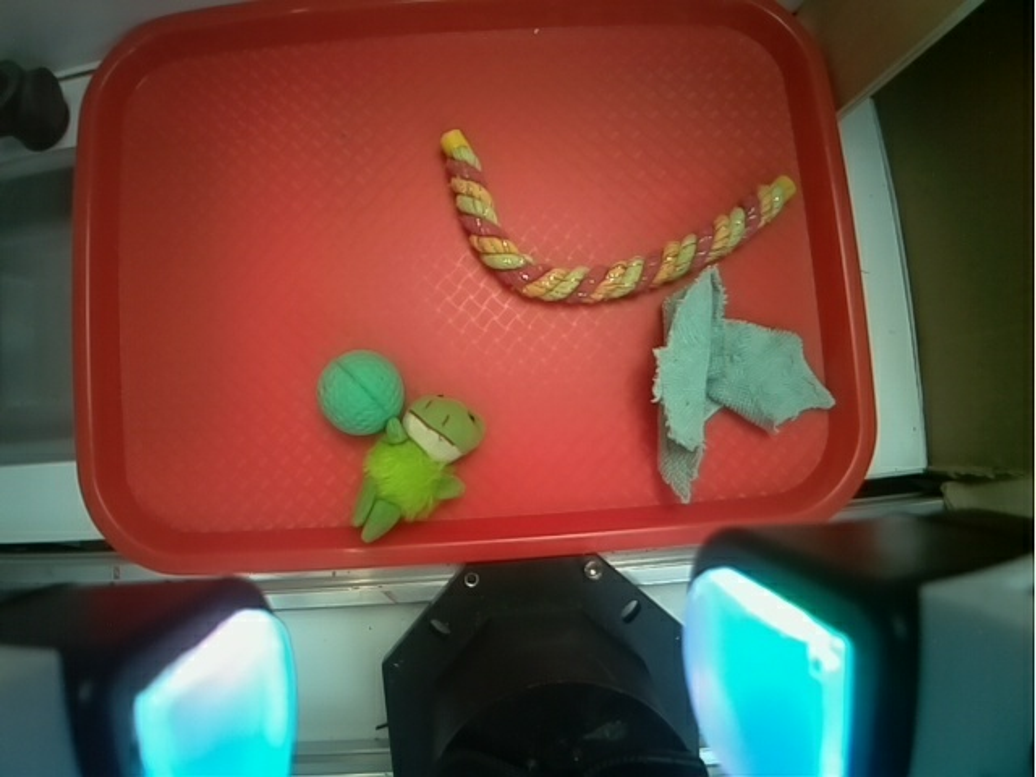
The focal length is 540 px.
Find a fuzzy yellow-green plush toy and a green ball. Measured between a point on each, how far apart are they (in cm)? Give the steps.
Fuzzy yellow-green plush toy: pixel (415, 467), depth ≈ 24.1 cm
Green ball: pixel (358, 392), depth ≈ 23.7 cm
Gap across the image ≈ 4.1 cm
Depth gap = 24.1 - 23.7 = 0.4 cm
Total distance = √(gap across the image² + depth gap²) = √(4.1² + 0.4²) = 4.1 cm
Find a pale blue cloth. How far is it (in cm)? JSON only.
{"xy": [719, 377], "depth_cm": 25.8}
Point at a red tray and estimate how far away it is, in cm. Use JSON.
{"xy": [245, 195], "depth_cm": 26.9}
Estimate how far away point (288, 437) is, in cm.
26.3
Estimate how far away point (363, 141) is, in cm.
27.1
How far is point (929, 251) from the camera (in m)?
0.262
